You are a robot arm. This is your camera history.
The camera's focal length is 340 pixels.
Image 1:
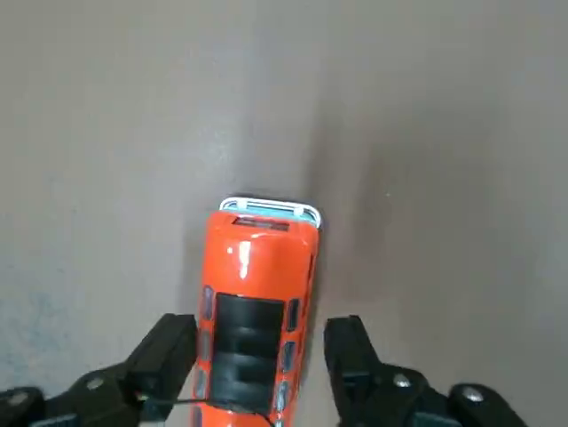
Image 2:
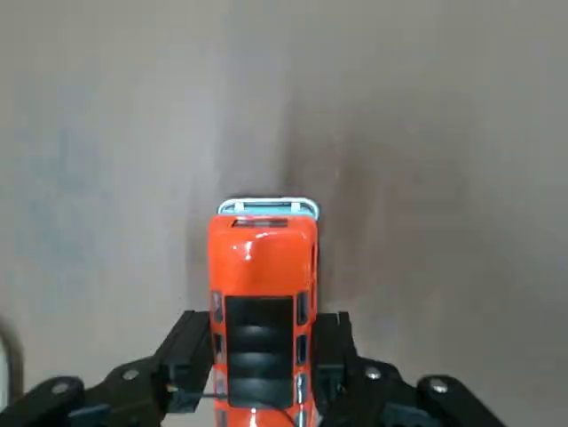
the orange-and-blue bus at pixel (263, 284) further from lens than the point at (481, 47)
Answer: nope
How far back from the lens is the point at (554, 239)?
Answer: 18.2 cm
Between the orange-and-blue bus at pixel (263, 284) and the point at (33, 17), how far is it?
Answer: 17.5 cm
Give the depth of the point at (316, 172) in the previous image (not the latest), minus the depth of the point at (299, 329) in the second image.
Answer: 4.5 cm
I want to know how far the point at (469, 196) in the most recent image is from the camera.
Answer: 17.9 cm
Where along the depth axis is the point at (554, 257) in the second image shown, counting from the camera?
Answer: 18.3 cm
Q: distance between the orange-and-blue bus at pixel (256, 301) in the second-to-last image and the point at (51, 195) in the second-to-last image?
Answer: 13.5 cm
